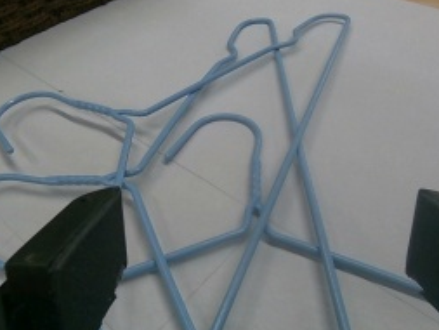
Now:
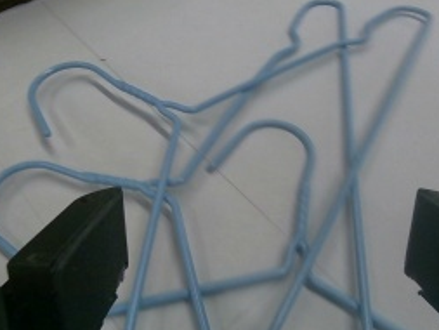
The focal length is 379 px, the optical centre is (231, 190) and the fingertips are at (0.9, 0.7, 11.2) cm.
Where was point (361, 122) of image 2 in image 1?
[300, 105]
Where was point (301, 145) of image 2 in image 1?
[248, 130]
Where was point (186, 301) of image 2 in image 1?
[154, 271]
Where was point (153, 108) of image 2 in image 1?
[109, 119]
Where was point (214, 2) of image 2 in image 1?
[157, 33]
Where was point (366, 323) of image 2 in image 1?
[328, 265]
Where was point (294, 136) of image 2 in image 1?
[241, 124]
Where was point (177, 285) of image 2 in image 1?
[144, 259]
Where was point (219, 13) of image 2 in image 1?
[162, 40]
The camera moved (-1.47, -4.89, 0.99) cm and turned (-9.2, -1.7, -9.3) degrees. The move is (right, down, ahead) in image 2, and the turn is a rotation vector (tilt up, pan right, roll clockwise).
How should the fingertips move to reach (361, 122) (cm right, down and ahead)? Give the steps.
In image 1: (300, 105)
Lens distortion: small
With the camera's turn undone = (300, 105) rotated by (9.2, 1.7, 9.3) degrees = (334, 52)
Parallax in y = 52 − 122 = -70 px
Pixels from centre = 52 − 190 = -138 px
Depth = (focal length × move down − pixels from centre × move ahead) ÷ parallax = (379 × (-4.89) − (-138) × 0.99) ÷ (-70) = (-1853.31 − (-136.62)) ÷ (-70) = -1716.69 ÷ (-70) = 24.5 cm
Right of the camera = (x − centre x) × depth ÷ focal length = (361 − 231) × 24.5 ÷ 379 = 8.4 cm
Down from the camera = (y − centre y) × depth ÷ focal length = (122 − 190) × 24.5 ÷ 379 = -4.4 cm
Offset = (right, down, depth) − fingertips = (8.4, -4.4, 24.5) − (0.9, 0.7, 11.2) = (7.5, -5.1, 13.3) cm
Between the fingers? no
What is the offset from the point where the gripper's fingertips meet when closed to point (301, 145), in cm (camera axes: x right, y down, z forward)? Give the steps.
In image 1: (248, 130)
Lens distortion: small
With the camera's turn undone = (248, 130) rotated by (9.2, 1.7, 9.3) degrees = (275, 70)
Parallax in y = 70 − 145 = -75 px
Pixels from centre = 70 − 190 = -120 px
Depth = (focal length × move down − pixels from centre × move ahead) ÷ parallax = (379 × (-4.89) − (-120) × 0.99) ÷ (-75) = (-1853.31 − (-118.8)) ÷ (-75) = -1734.51 ÷ (-75) = 23.1 cm
Right of the camera = (x − centre x) × depth ÷ focal length = (301 − 231) × 23.1 ÷ 379 = 4.3 cm
Down from the camera = (y − centre y) × depth ÷ focal length = (145 − 190) × 23.1 ÷ 379 = -2.7 cm
Offset = (right, down, depth) − fingertips = (4.3, -2.7, 23.1) − (0.9, 0.7, 11.2) = (3.4, -3.4, 11.9) cm
Between the fingers? no
